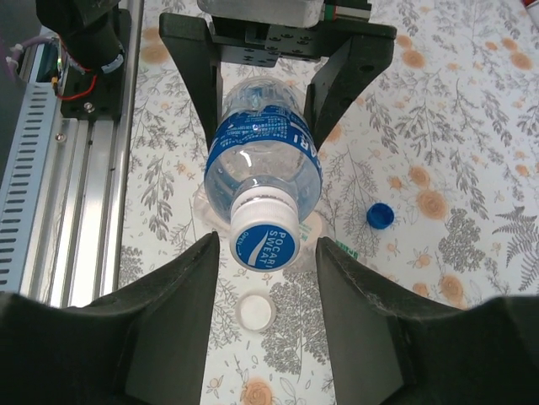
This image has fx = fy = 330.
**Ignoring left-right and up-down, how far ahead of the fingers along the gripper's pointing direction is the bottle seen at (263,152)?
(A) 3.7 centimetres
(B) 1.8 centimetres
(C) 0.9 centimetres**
A

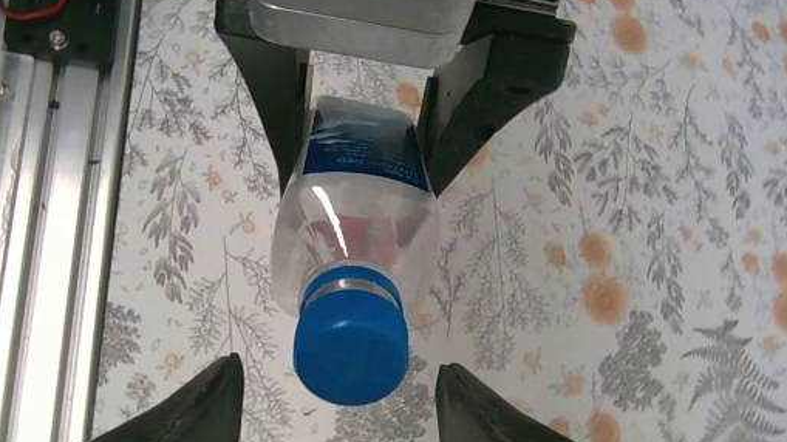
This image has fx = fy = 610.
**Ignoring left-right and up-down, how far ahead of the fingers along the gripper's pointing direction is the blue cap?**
0.7 centimetres

